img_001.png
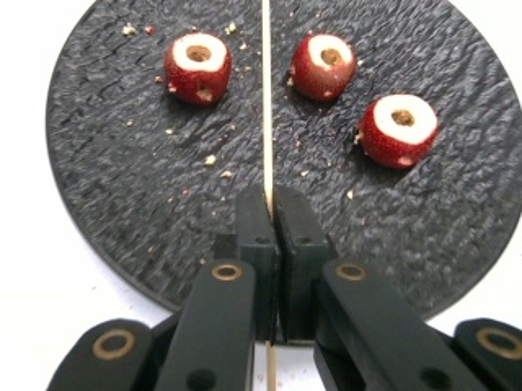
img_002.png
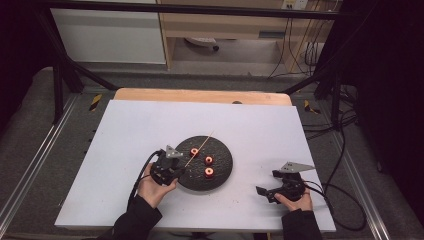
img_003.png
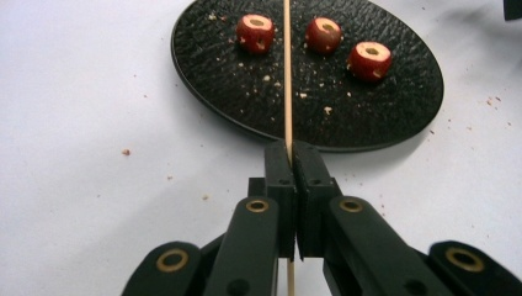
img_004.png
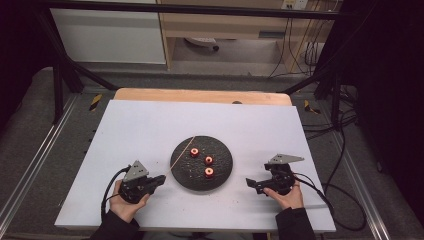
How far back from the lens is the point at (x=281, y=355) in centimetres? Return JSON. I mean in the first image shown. {"value_cm": 13.0}
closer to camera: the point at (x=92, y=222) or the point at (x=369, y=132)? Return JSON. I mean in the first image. {"value": "point at (x=92, y=222)"}
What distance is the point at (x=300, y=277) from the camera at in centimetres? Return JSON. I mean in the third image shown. {"value_cm": 12.8}
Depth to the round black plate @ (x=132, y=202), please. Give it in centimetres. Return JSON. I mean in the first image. {"value_cm": 13.4}
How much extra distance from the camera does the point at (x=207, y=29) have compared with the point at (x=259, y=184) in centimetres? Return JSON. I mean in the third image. {"value_cm": 12.3}
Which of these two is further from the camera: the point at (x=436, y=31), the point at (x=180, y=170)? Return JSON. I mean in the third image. {"value": "point at (x=436, y=31)"}
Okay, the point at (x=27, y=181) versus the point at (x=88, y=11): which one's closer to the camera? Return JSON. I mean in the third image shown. {"value": "point at (x=27, y=181)"}
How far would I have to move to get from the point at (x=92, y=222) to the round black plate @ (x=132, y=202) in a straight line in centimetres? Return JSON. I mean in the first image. {"value_cm": 1.7}
